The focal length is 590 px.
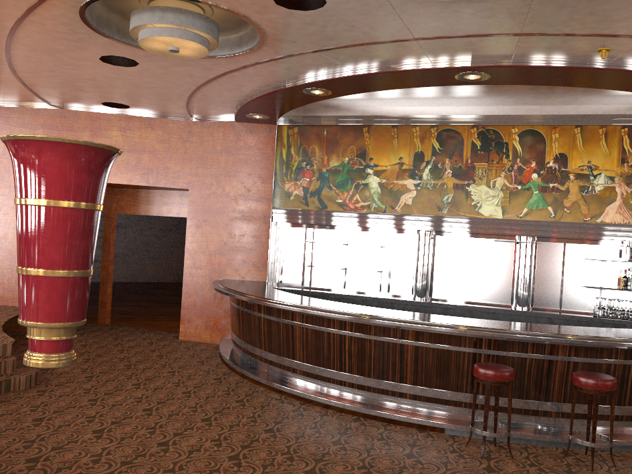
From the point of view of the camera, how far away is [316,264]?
9451 millimetres

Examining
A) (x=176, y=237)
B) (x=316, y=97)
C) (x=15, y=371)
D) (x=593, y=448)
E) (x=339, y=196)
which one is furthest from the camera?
(x=176, y=237)

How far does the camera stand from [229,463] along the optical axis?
452 centimetres

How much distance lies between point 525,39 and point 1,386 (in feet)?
19.6

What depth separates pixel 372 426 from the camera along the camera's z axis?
5.70 metres

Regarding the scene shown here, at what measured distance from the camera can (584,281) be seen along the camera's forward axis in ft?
27.1

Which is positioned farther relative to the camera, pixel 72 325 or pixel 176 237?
pixel 176 237

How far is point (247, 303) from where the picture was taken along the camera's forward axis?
7535 millimetres

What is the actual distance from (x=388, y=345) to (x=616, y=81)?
351 centimetres

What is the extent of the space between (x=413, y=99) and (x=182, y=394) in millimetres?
5007

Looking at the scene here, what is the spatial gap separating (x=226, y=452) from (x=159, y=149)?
6.02m

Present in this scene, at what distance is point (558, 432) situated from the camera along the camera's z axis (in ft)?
18.2

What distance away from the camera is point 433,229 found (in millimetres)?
8692

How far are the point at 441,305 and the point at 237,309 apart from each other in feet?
9.40

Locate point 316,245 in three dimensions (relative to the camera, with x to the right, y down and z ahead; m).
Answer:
(0.01, 0.14, 9.46)

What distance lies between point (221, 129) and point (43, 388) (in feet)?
15.9

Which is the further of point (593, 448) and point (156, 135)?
point (156, 135)

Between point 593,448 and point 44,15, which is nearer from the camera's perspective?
point 593,448

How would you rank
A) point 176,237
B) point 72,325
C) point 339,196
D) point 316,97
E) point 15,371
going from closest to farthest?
point 72,325
point 15,371
point 316,97
point 339,196
point 176,237

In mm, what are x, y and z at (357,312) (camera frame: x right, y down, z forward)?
(421, 768, 6023)

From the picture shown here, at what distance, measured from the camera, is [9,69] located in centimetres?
725

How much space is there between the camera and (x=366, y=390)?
6.12 meters

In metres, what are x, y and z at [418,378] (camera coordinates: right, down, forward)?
(1.02, 1.40, 5.85)
